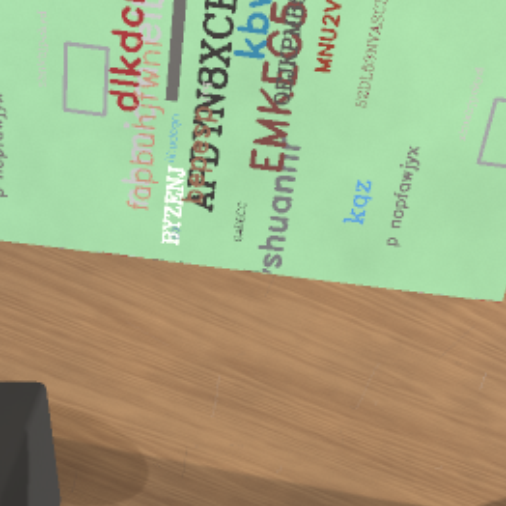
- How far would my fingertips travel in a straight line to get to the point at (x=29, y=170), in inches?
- Approximately 10.3 in
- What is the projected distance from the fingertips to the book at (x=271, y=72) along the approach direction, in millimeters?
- Approximately 230 mm
